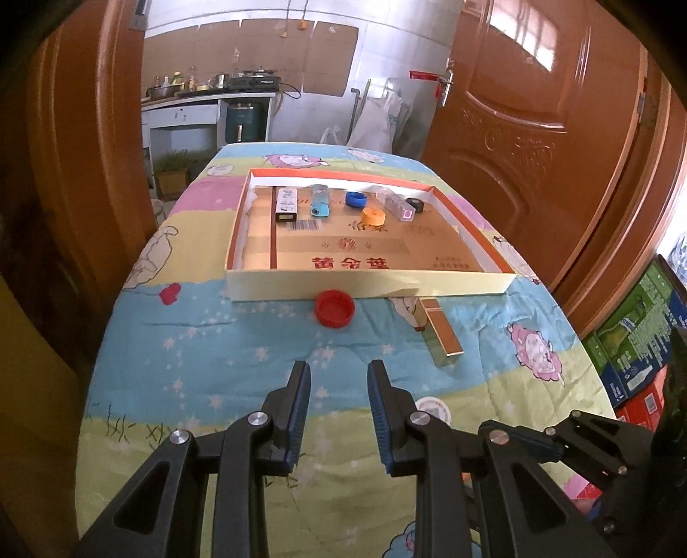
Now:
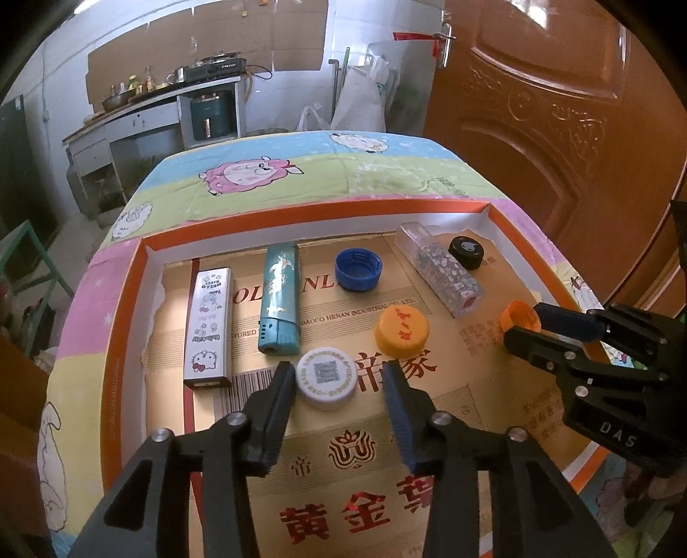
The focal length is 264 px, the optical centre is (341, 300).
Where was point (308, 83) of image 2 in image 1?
[330, 107]
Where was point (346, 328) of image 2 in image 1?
[348, 215]
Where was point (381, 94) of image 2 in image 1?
[391, 125]
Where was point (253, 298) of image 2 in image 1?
[306, 202]
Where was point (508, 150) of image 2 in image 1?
[481, 173]
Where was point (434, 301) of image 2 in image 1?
[391, 215]
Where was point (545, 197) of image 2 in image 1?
[505, 208]
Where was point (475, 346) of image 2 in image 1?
[409, 231]
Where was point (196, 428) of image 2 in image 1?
[277, 231]
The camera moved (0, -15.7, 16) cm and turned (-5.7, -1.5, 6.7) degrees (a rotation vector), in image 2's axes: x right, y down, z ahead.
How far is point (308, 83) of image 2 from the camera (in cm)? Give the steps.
In image 1: (330, 107)
Lens distortion: too large to triangulate
Estimated depth ≈ 133.0 cm
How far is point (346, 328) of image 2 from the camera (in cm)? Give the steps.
In image 1: (348, 215)
Lens distortion: small
Without the rotation = (348, 215) rotated by (5.7, 1.5, -6.7) degrees = (343, 184)
Shift in y = 184 - 328 = -144 px
Pixels from centre = 184 - 300 = -116 px
Depth = (focal length × move down - pixels from centre × move ahead) / shift = (264 × (-15.7) - (-116) × 16) / (-144) = (-4144.8 - (-1856)) / (-144) = -2288.8 / (-144) = 15.9 cm
